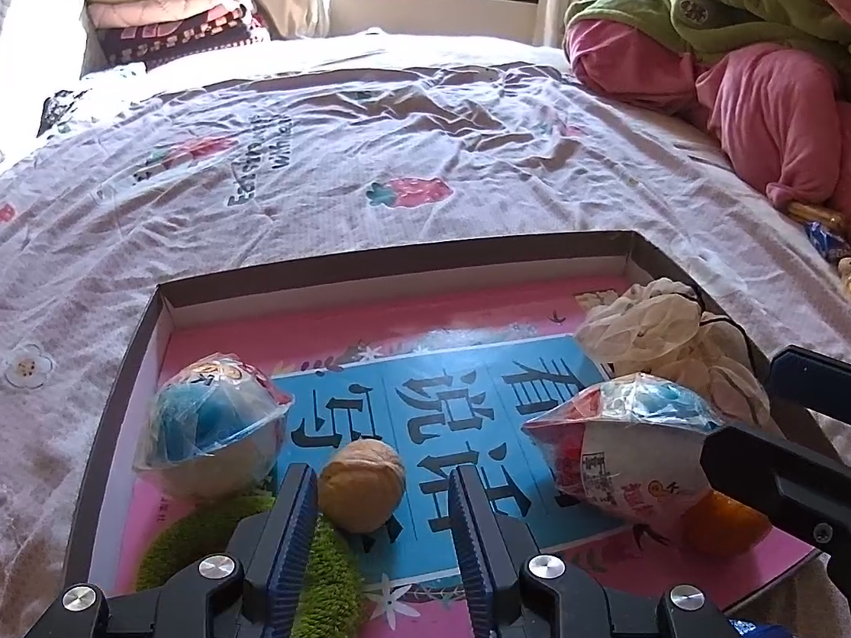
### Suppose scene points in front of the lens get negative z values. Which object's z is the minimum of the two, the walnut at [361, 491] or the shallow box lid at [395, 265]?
the shallow box lid

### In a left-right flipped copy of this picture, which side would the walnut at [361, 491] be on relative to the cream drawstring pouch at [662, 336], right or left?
right

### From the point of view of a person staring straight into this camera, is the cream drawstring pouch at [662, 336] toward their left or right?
left

